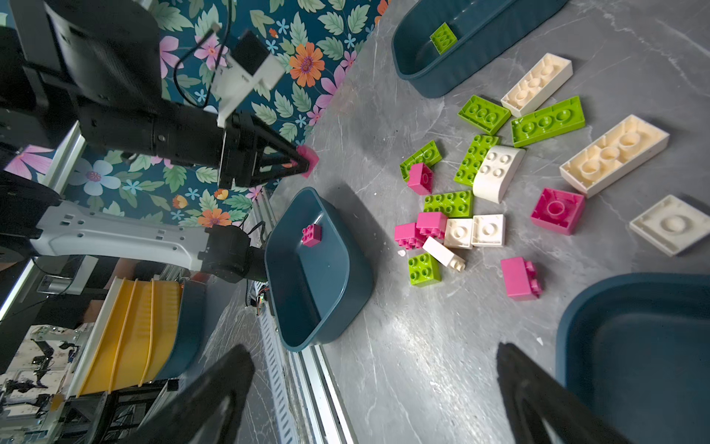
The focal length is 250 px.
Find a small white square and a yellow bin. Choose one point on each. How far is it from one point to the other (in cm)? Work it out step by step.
Small white square: pixel (489, 224), depth ≈ 27.2 cm
Yellow bin: pixel (137, 343), depth ≈ 59.3 cm
Difference across the image ≈ 74.4 cm
Depth difference = 59.3 − 27.2 = 32.1 cm
Distance = √(difference across the image² + depth difference²) = √(74.4² + 32.1²) = 81.0 cm
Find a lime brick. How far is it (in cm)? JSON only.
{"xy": [558, 119], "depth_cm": 26.4}
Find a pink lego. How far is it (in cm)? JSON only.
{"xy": [523, 289], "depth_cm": 21.5}
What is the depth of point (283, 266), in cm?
47.9
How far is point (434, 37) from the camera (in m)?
0.44
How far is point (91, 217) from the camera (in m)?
0.36
